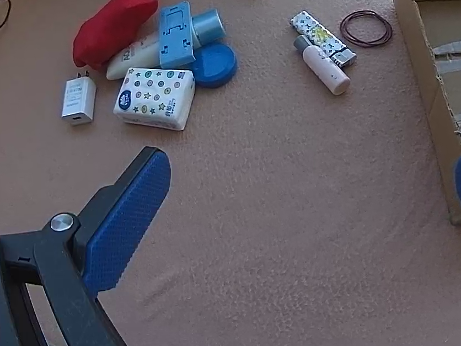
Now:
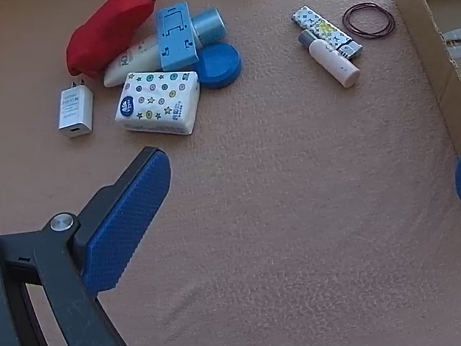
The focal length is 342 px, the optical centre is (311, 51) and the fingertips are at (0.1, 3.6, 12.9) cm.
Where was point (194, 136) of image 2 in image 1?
[186, 132]
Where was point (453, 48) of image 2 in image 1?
[447, 62]
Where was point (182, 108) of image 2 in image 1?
[175, 105]
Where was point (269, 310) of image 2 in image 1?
[240, 304]
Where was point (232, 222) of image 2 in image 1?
[214, 216]
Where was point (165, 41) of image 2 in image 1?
[165, 39]
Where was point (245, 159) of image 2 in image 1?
[231, 158]
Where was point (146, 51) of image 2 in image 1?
[148, 48]
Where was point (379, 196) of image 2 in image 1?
[358, 204]
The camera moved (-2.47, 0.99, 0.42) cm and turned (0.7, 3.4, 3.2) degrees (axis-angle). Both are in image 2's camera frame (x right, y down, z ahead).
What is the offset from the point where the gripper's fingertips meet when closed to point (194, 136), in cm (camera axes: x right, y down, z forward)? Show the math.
Match in image 1: (186, 132)
Lens distortion: noticeable, but triangulation still works here
Without the rotation = (186, 132) rotated by (-0.7, -3.4, -3.2) degrees = (167, 146)
Parallax in x = 167 - 194 = -27 px
Pixels from centre = 167 - 311 = -144 px
Depth = (focal length · move right - pixels from centre · move ahead) / parallax = (342 · (-2.47) - (-144) · 0.42) / (-27) = (-844.74 - (-60.48)) / (-27) = -784.26 / (-27) = 29.0 cm
Right of the camera ≈ -10.6 cm
Down from the camera ≈ 7.6 cm
Offset = (right, down, depth) - fingertips = (-10.6, 7.6, 29.0) - (0.1, 3.6, 12.9) = (-10.7, 4.0, 16.1) cm
Between the fingers? no
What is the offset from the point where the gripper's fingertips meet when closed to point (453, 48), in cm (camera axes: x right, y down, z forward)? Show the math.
Match in image 1: (447, 62)
Lens distortion: small
Without the rotation = (447, 62) rotated by (-0.7, -3.4, -3.2) degrees = (425, 59)
Parallax in x = 425 - 453 = -28 px
Pixels from centre = 425 - 311 = 114 px
Depth = (focal length · move right - pixels from centre · move ahead) / parallax = (342 · (-2.47) - 114 · 0.42) / (-28) = (-844.74 - 47.88) / (-28) = -892.62 / (-28) = 31.9 cm
Right of the camera ≈ 14.1 cm
Down from the camera ≈ -0.3 cm
Offset = (right, down, depth) - fingertips = (14.1, -0.3, 31.9) - (0.1, 3.6, 12.9) = (14.0, -3.9, 19.0) cm
Between the fingers? no
